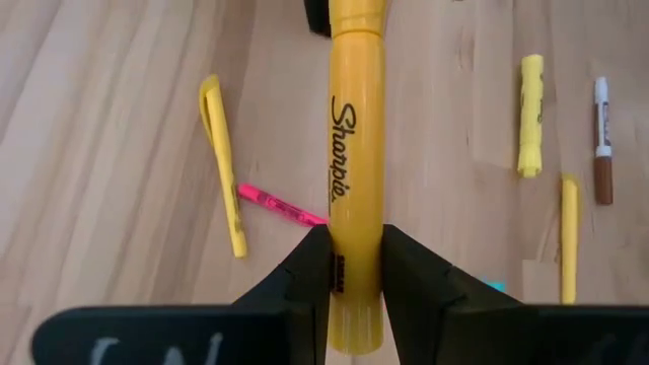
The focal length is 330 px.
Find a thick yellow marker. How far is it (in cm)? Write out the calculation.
Location: (357, 15)
Edge pixels: (328, 177), (382, 177)
Size in pixels = 382 − 328 = 54 px
Real size ≈ 1.5 cm
Depth = focal length × real size / size in pixels = 330 × 1.5 / 54 = 9.2 cm
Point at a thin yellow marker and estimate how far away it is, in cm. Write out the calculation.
Location: (210, 101)
Edge pixels: (206, 79), (239, 257)
Size in pixels = √((239 − 206)² + (257 − 79)²) = 181 px
Real size ≈ 13.5 cm
Depth = focal length × real size / size in pixels = 330 × 13.5 / 181 = 24.6 cm
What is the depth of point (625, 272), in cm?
28.9
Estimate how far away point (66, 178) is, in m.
0.218
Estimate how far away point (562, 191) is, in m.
0.293
